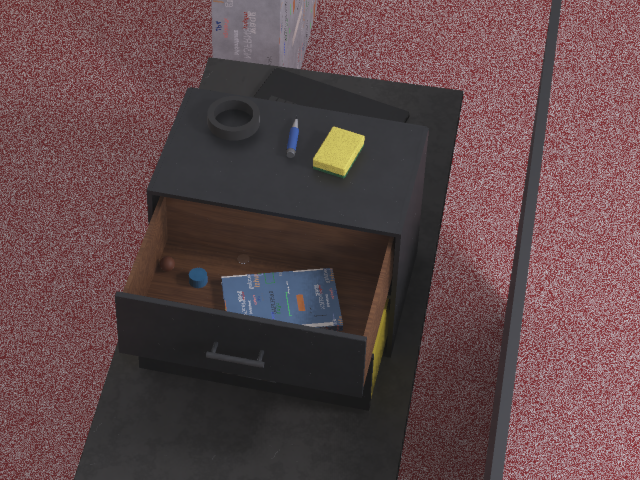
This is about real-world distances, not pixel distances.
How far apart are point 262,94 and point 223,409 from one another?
886 millimetres

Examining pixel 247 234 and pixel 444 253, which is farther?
pixel 444 253

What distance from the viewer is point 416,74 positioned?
5353 mm

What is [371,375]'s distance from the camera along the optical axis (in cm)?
349.9

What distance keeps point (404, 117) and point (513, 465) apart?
88.1 cm

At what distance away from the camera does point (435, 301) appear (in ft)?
15.60

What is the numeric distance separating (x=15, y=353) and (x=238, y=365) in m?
1.35

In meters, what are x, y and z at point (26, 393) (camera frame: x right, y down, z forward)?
(-0.704, 0.368, 4.514)

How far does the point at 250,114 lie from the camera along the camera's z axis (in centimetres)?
363.8

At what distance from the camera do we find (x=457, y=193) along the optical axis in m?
5.03

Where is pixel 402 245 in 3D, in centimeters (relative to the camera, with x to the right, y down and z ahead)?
(15.3, 1.0, 350.1)

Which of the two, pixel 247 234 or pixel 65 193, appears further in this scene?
pixel 65 193

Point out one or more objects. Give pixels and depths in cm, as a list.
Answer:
- sponge [338,152]: 353.9 cm
- cap [198,278]: 354.0 cm

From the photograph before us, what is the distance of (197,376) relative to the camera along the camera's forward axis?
3613 millimetres

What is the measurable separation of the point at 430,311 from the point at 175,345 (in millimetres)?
1448

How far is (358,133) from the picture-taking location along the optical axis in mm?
3615

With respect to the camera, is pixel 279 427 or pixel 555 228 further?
pixel 555 228

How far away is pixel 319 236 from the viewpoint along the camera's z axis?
11.614 ft
